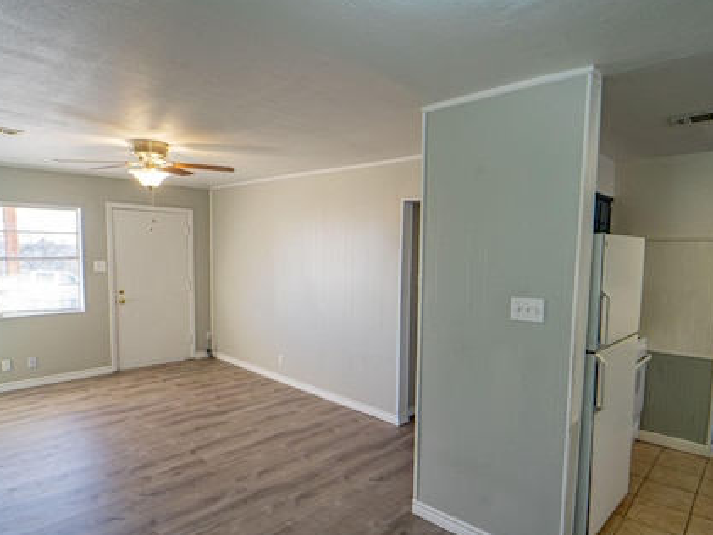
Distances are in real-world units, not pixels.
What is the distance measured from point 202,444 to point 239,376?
1.97m

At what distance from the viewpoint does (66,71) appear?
2.23m

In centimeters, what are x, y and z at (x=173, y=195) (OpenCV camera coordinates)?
(-250, -97, 622)

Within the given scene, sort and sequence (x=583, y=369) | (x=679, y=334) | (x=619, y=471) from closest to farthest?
(x=583, y=369), (x=619, y=471), (x=679, y=334)

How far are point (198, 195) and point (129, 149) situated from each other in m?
2.59

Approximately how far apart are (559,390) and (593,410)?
0.31 meters

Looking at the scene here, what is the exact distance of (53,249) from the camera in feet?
17.4

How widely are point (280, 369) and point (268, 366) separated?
10.1 inches

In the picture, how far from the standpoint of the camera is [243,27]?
5.76ft

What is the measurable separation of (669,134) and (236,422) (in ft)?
14.0

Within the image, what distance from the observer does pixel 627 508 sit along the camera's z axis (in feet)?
9.22

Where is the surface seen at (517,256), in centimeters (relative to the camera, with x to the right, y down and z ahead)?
(84, -5, 230)

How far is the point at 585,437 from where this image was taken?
2.28m

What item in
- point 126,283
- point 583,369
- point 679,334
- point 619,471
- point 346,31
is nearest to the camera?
point 346,31

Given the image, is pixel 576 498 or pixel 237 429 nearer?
pixel 576 498

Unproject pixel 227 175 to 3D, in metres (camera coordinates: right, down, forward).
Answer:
(-1.54, -1.10, 5.44)

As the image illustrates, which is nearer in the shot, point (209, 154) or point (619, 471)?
point (619, 471)

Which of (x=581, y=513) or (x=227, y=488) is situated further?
(x=227, y=488)

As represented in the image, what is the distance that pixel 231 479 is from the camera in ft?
10.4

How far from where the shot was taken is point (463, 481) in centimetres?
254

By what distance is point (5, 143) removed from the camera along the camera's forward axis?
3.87 metres

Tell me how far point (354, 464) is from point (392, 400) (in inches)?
37.8

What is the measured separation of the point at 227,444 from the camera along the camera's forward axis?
3.74 m
